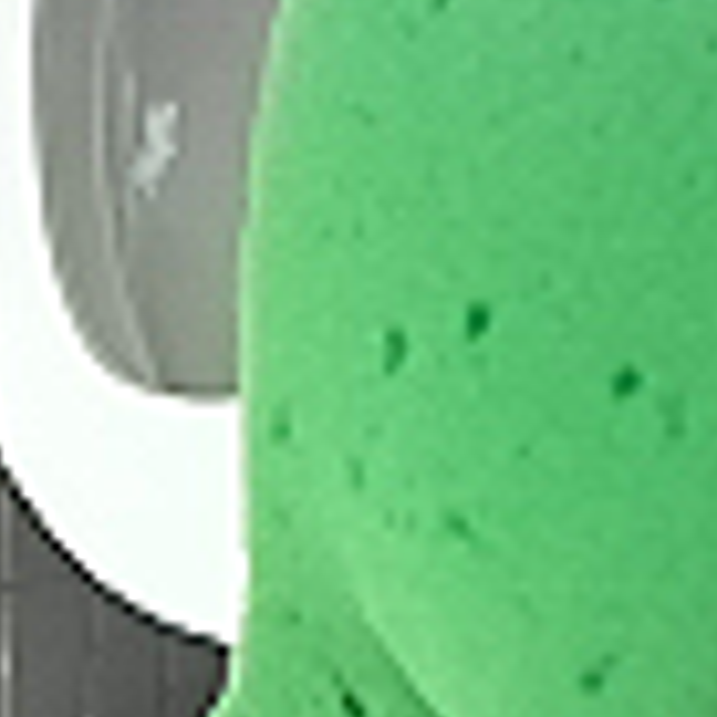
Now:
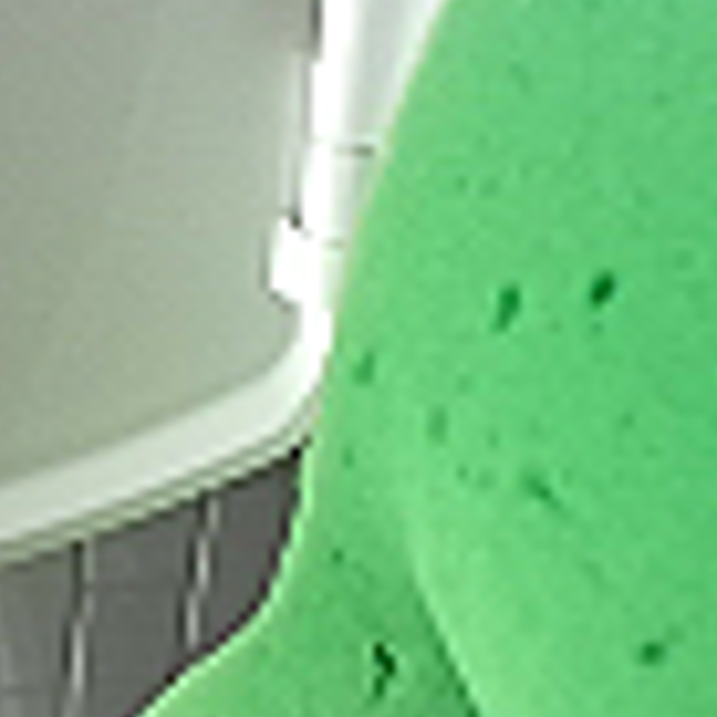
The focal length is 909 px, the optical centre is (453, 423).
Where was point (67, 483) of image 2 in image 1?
out of view
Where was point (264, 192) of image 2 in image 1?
out of view
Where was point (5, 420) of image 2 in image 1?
out of view
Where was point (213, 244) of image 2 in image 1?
out of view
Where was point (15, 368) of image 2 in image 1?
out of view
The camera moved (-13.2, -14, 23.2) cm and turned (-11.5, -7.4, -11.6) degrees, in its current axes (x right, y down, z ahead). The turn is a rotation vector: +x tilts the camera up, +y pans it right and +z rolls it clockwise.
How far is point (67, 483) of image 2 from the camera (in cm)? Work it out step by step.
In image 1: out of view, so can't triangulate
Estimated depth ≈ 22.8 cm
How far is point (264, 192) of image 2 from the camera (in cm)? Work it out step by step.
In image 1: out of view, so can't triangulate
Estimated depth ≈ 22.0 cm
